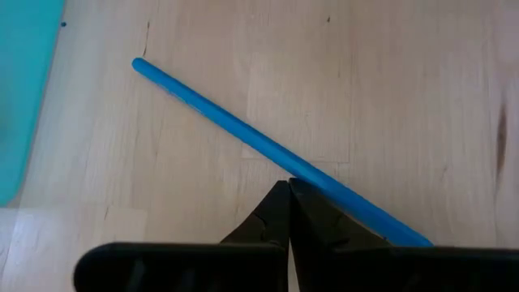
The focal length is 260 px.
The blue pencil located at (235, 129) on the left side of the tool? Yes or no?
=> yes
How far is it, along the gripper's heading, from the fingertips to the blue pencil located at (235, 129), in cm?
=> approx. 1.2 centimeters
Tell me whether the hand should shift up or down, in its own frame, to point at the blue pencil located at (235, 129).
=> up
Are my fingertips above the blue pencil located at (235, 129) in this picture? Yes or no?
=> no
